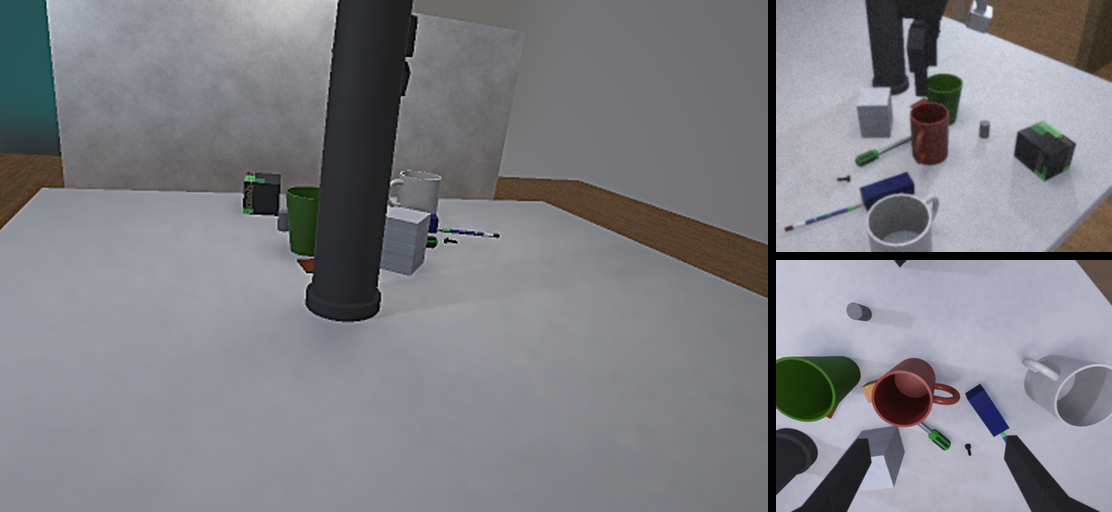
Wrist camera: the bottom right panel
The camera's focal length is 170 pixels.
Of the block at (986,410) and the bolt at (968,448), the one nearer the lens is the block.
In this image, the depth of point (838,320) is roughly 25.4cm.
Seen from the camera, point (853,288) lies at a depth of 24.1cm.
